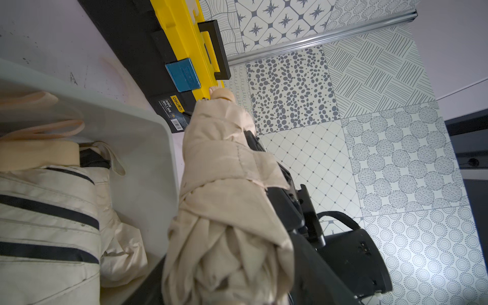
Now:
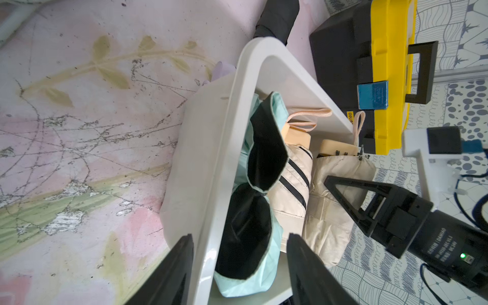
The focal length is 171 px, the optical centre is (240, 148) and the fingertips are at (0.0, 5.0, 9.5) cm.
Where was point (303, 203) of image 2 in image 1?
[81, 258]
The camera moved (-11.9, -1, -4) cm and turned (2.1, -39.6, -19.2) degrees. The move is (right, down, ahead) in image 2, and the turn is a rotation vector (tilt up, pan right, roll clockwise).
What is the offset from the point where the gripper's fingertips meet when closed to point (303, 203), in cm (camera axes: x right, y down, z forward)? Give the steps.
Same point in image 1: (81, 258)
Lens distortion: small
With the camera's turn undone = (81, 258) rotated by (-2.1, 39.6, 19.2) degrees = (209, 206)
Disparity in x = 209 - 303 = -94 px
Pixels from centre = 209 - 240 = -31 px
Depth = (focal length * move right - pixels from centre * move ahead) / disparity = (171 * (-11.9) - (-31) * (-4)) / (-94) = (-2034.9 - 124) / (-94) = -2158.9 / (-94) = 23.0 cm
Right of the camera: about 8.4 cm
Down from the camera: about 6.9 cm
Offset = (right, down, depth) - fingertips = (8.4, 6.9, 23.0) - (0.0, 5.0, 9.5) = (8.4, 1.9, 13.5) cm
Would closing now pinch that exact spot? no
